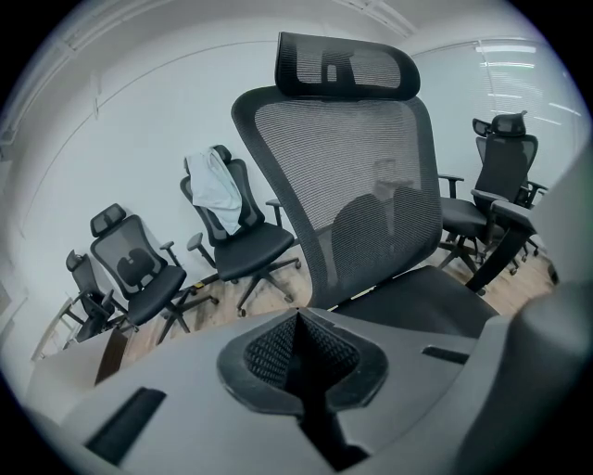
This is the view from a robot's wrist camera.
<question>Checking: how far is the point at (254, 174) from my camera right now, in mm? Roughly is fine. Don't use digits.</question>
<answer>One thousand sixty-seven millimetres</answer>
<question>Estimate the extra distance from the camera to the point at (170, 210) compared with the point at (289, 197). (in mm) Roughly is fine. Don't use digits.</question>
<answer>Six hundred seventy-one millimetres</answer>
<question>Which has the larger distance to the camera, the point at (258, 210) or the point at (350, 217)?</question>
<answer>The point at (258, 210)</answer>
<question>farther from camera: the point at (193, 266) or the point at (316, 293)?</question>
<answer>The point at (193, 266)</answer>
